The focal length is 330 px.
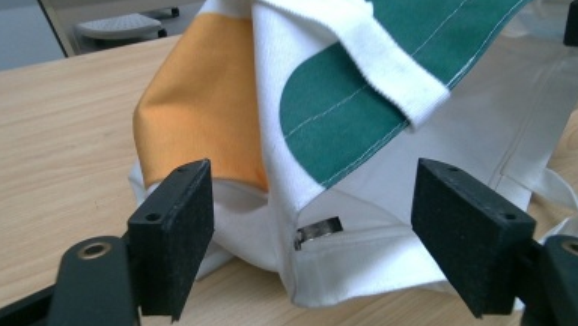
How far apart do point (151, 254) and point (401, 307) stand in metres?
0.20

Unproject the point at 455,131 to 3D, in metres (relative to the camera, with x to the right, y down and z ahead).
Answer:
(0.154, -0.029, 0.306)

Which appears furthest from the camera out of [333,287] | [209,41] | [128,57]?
[128,57]

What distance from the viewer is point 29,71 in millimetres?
424

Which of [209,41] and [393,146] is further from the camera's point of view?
[393,146]

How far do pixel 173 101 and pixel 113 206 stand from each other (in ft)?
0.46

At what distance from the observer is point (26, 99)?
0.38 m

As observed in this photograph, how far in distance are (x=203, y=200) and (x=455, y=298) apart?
213mm

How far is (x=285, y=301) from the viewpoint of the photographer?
0.22 m

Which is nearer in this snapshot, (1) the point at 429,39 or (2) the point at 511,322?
(1) the point at 429,39

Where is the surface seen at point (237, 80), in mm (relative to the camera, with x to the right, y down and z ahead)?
(-30, -48, 189)

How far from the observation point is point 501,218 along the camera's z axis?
6.9 cm

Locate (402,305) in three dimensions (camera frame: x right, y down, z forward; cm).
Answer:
(7.7, 9.7, 22.3)

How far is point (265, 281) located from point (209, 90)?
138 millimetres

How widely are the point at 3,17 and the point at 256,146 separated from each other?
4.562 ft

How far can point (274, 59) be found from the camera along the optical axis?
0.464ft

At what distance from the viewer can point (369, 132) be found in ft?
0.42

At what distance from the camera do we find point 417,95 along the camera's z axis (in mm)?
127

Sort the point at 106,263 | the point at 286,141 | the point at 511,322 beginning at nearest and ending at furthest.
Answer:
the point at 106,263 < the point at 286,141 < the point at 511,322

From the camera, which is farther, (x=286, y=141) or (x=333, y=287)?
(x=333, y=287)

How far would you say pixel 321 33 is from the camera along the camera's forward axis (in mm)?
142

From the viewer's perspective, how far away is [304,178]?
125mm
